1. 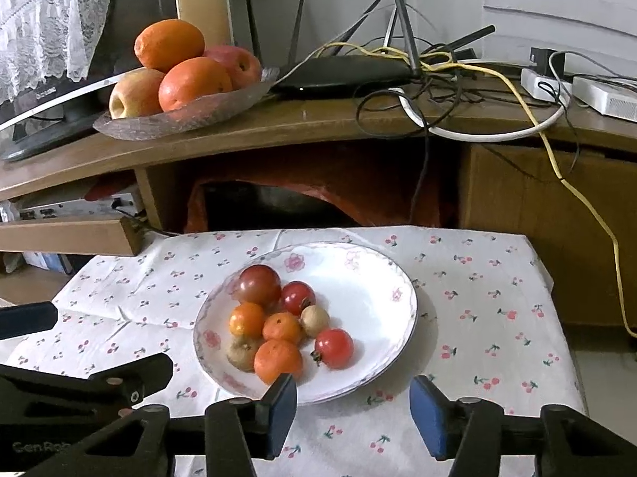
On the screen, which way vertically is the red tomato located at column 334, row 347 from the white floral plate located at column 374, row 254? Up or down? down
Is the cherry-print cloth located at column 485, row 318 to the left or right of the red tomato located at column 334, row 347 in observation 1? right
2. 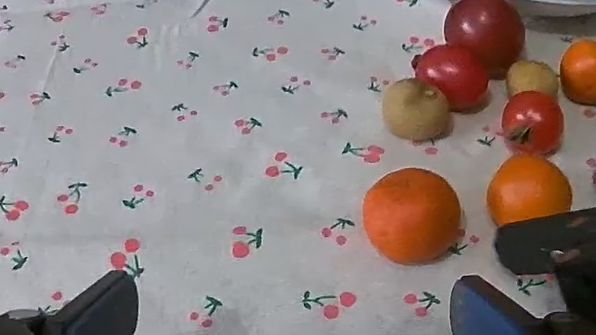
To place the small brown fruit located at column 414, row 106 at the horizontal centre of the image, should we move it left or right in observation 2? left
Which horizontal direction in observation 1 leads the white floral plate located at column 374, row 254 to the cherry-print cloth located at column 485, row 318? right
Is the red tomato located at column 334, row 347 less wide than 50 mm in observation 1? yes
